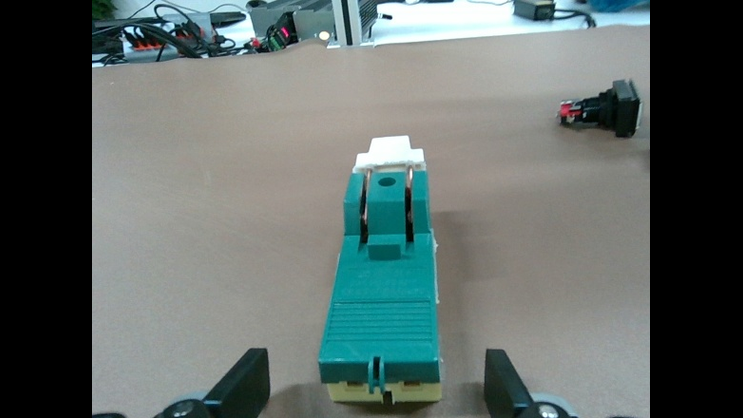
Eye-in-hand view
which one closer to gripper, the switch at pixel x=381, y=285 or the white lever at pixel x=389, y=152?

switch

